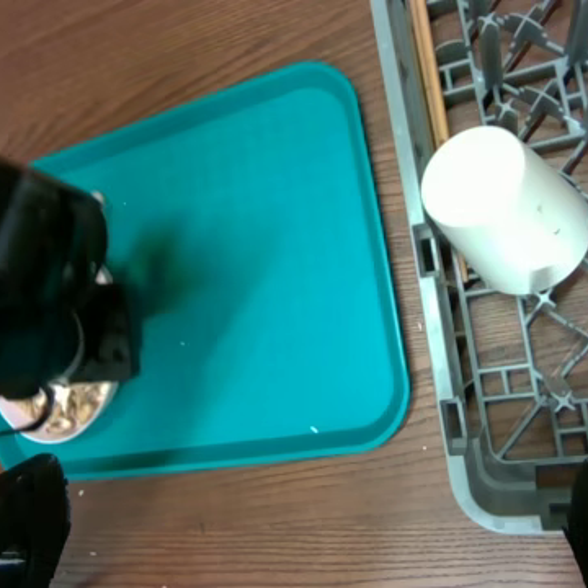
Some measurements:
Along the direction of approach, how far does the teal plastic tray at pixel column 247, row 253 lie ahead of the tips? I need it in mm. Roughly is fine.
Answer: Looks like 338 mm.
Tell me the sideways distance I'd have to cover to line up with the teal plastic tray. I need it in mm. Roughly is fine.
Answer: Should be 60 mm left.
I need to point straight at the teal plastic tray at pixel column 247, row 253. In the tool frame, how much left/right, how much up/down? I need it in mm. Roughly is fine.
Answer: It's 60 mm left and 82 mm down.
